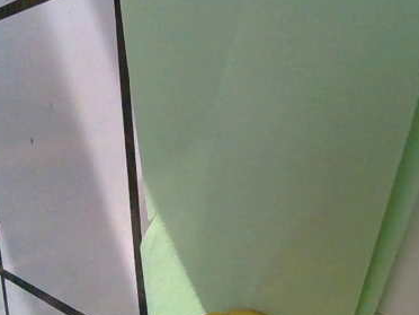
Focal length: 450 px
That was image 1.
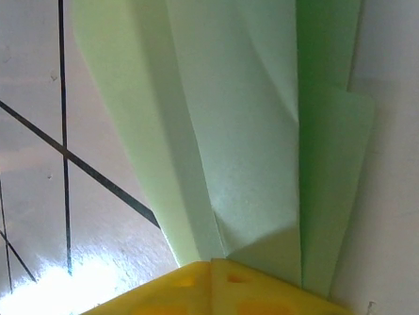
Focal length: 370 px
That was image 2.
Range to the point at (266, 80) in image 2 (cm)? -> 7.3 cm
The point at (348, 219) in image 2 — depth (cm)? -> 6.8 cm
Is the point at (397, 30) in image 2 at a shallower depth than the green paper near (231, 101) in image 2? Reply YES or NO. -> YES
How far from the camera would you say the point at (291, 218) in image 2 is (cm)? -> 7.6 cm
